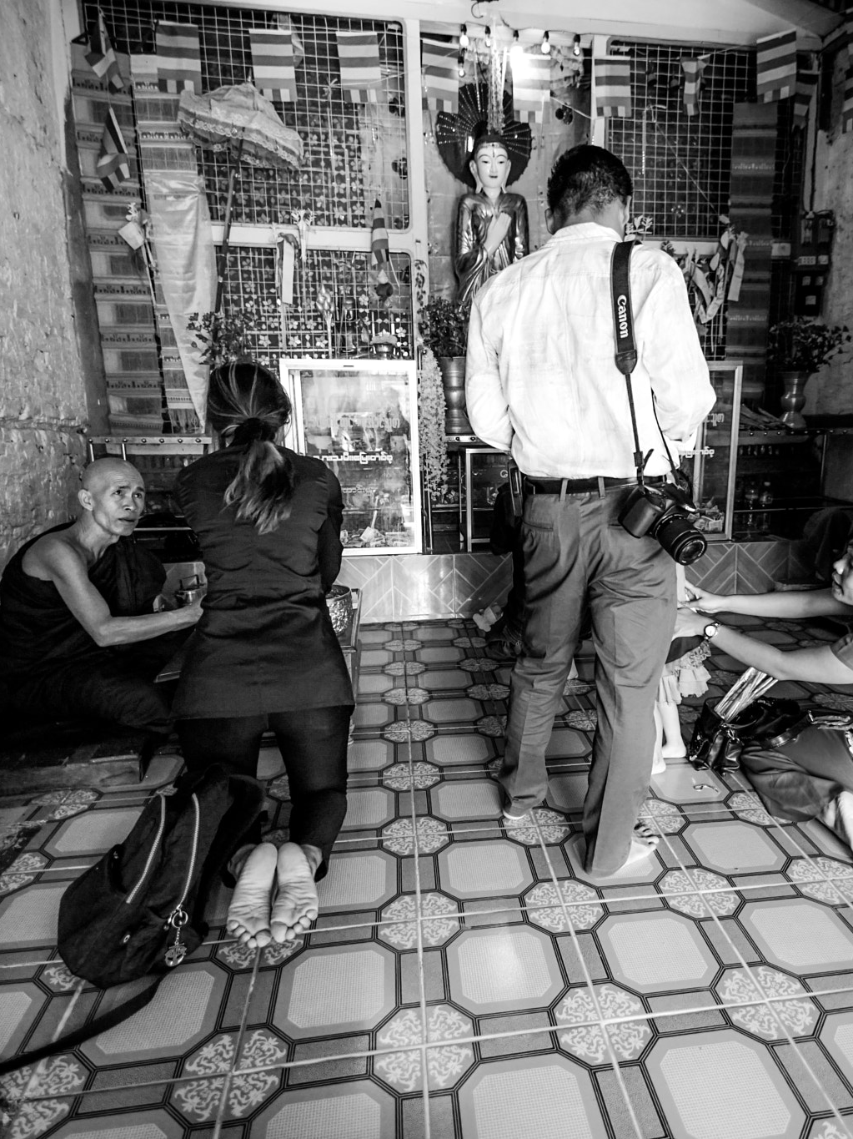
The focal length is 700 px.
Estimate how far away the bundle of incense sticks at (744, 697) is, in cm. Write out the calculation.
Edges: (765, 672), (720, 718)
Real size ≈ 27.7 cm
Apparent size = √((765 − 720)² + (718 − 672)²) = 64 px
Distance = focal length × real size ÷ apparent size = 700 × 27.7 ÷ 64 = 303.0 cm
